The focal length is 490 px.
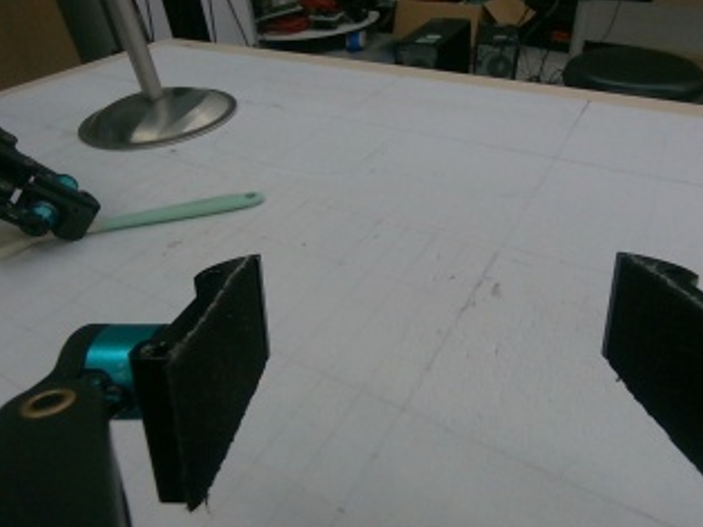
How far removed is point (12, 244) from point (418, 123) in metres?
0.318

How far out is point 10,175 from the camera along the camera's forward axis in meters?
0.309

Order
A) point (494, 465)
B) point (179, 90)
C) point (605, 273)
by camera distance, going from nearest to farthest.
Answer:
point (494, 465) → point (605, 273) → point (179, 90)

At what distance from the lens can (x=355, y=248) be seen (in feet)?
0.961

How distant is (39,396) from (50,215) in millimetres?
283

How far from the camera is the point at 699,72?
1057 mm

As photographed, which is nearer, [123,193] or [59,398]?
[59,398]

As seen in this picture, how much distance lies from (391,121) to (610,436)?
1.084 ft

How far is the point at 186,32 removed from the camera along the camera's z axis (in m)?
1.500

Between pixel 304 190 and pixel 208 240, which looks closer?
pixel 208 240

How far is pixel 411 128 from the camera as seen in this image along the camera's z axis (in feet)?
1.394

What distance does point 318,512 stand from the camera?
0.173m

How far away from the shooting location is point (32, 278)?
30.0 cm

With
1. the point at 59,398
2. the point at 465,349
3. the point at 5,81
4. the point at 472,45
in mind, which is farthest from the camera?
the point at 472,45

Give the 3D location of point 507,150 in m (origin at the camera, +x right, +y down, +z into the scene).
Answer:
(0.125, -0.090, 0.378)

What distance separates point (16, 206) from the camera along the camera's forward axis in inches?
11.67

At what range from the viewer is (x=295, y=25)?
9.979 feet

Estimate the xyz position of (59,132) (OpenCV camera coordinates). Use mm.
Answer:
(-278, -125, 483)

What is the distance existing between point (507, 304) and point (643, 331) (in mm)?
157

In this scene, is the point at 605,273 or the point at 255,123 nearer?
the point at 605,273

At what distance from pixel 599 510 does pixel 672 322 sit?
115mm

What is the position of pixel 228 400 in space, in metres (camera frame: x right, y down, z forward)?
(-0.021, 0.023, 0.084)

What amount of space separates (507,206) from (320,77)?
1.069ft
